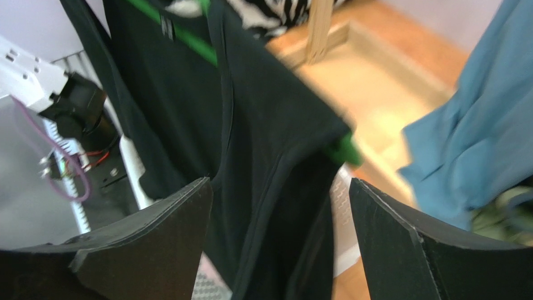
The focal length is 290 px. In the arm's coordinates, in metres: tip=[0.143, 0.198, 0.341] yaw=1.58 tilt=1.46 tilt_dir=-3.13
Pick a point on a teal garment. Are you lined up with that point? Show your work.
Teal garment: pixel (494, 137)
Where the gripper would land if lowered straight down: (284, 285)
Error right in the image ≈ 0.292 m
Error up in the image ≈ 0.167 m
Image right, in the arm's axes = (cos(yaw), sin(yaw)) = (cos(1.58), sin(1.58)) = (-0.009, 1.000)
Image up, in the arm's axes = (-sin(yaw), cos(yaw)) = (-1.000, -0.009)
Move = error right * image right + error up * image up = 0.292 * (-0.009, 1.000) + 0.167 * (-1.000, -0.009) = (-0.170, 0.290) m
New position = tip + move = (0.143, 0.198) + (-0.170, 0.290) = (-0.027, 0.488) m
Length of the move = sqrt((-0.170)^2 + 0.290^2) = 0.336 m
Lined up (within 0.02 m)? 0.336 >= 0.02, so no
